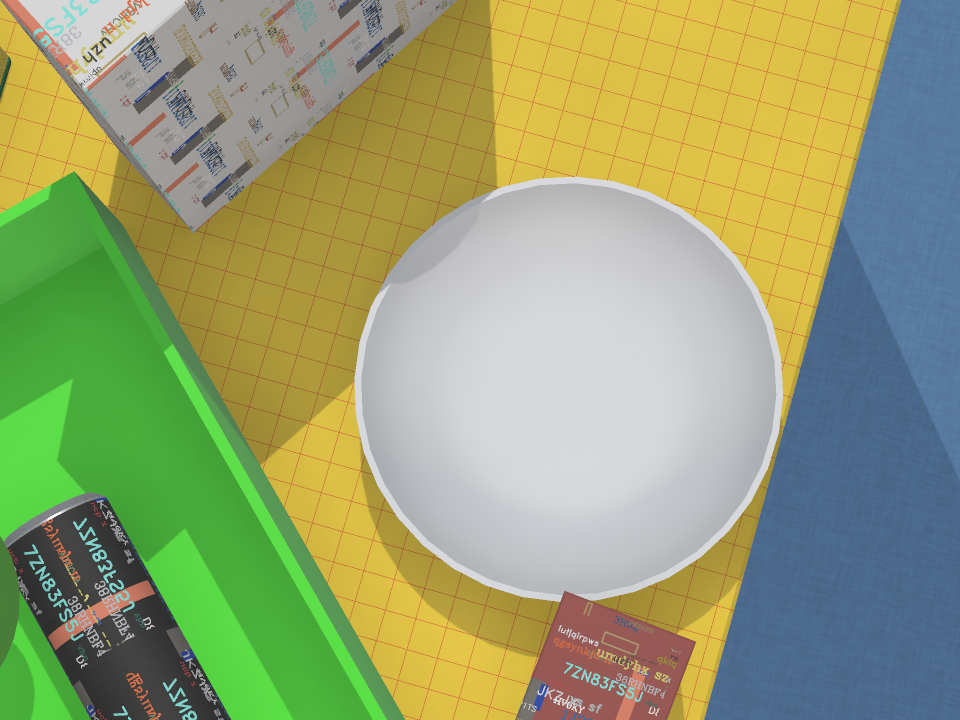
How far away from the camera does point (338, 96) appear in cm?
117.6

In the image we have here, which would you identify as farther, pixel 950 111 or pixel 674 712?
pixel 950 111

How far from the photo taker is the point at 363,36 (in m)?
1.125

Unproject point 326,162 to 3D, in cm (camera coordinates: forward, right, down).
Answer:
(118.7, -7.1, -9.2)

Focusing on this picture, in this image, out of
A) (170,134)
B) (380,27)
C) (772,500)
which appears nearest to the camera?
(170,134)

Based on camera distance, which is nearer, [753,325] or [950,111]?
[753,325]

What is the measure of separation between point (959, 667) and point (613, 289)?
0.979m

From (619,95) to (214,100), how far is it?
229 millimetres

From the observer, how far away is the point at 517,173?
1183mm

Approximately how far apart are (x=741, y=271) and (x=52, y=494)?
32.9 cm

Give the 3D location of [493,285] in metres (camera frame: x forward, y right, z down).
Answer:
(1.166, 0.006, -0.034)

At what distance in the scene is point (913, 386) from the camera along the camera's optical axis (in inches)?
81.92

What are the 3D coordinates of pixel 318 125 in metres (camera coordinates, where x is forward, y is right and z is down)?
(1.189, -0.075, -0.109)

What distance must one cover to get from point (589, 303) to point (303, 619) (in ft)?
0.637

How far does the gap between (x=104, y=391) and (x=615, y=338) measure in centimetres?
23.6

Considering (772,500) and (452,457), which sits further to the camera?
(772,500)

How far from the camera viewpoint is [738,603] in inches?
81.16

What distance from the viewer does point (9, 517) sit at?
1.166 m

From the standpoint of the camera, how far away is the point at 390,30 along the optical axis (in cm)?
115.0

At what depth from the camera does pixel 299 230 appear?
3.881ft

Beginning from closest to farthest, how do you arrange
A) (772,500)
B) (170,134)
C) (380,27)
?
(170,134) → (380,27) → (772,500)

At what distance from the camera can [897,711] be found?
80.55 inches
